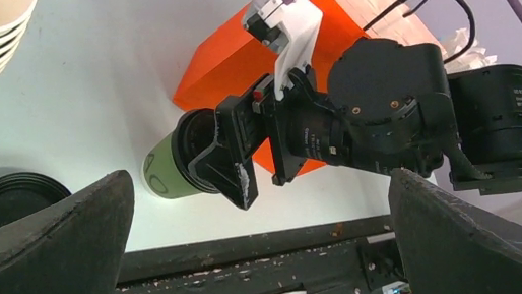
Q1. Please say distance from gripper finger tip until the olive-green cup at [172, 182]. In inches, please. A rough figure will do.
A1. 13 inches

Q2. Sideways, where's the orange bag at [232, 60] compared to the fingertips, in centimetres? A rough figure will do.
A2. left 3 centimetres

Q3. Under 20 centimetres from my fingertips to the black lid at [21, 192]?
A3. no

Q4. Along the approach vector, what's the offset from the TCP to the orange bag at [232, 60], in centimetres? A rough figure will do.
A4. 28 centimetres

